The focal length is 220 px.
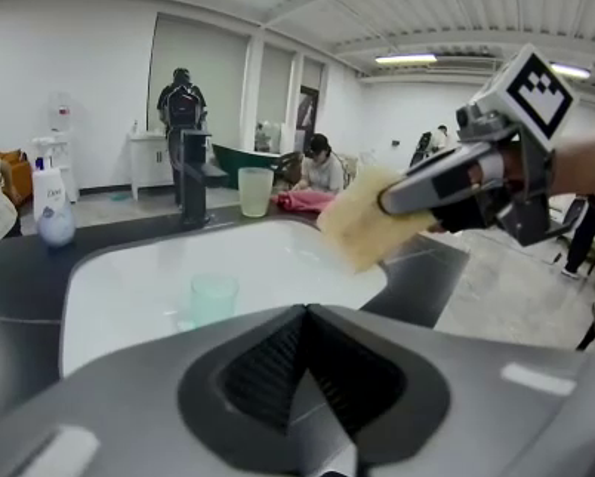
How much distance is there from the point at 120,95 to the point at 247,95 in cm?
198.2

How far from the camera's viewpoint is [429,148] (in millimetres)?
3549

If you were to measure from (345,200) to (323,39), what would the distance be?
16.021 feet

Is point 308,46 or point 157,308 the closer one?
point 157,308

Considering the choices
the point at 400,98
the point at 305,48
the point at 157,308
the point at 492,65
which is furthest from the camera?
the point at 400,98

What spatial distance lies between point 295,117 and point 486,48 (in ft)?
12.14

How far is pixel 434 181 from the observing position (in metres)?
0.15

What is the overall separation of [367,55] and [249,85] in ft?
8.74

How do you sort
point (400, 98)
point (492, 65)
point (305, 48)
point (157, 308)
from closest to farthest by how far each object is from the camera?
point (157, 308), point (492, 65), point (305, 48), point (400, 98)

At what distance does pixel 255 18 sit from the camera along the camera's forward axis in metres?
2.41

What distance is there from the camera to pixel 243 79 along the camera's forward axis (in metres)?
3.16

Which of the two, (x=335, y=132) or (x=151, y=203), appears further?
(x=335, y=132)

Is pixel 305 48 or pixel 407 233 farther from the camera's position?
pixel 305 48

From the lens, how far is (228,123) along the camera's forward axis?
11.037 feet

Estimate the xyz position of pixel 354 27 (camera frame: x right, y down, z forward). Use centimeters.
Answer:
(96.0, -346.3, 262.9)

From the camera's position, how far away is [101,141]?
2185 millimetres

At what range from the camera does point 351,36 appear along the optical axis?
2965 millimetres

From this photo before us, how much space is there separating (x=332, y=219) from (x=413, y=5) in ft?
11.78

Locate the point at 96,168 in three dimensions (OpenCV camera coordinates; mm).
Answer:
(-2690, -824, 2285)

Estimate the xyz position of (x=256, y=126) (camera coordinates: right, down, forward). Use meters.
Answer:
(-0.766, -2.043, 3.727)

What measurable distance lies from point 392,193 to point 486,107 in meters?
0.12

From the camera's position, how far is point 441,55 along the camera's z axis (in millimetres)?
2714

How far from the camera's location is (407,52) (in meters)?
2.99
